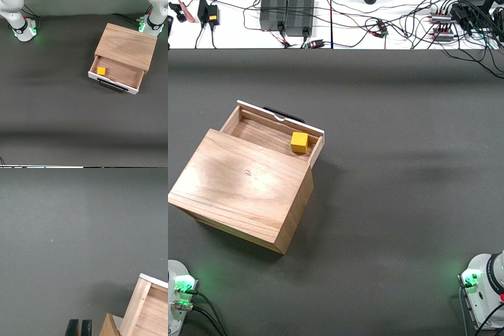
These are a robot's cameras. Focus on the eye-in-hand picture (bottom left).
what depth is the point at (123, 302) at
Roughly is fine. Approximately 0.56 meters
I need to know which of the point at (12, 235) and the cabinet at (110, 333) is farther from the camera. The point at (12, 235)
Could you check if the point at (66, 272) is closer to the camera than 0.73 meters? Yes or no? Yes
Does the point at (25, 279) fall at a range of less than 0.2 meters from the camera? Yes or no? No
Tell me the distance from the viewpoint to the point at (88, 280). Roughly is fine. Approximately 0.56 meters
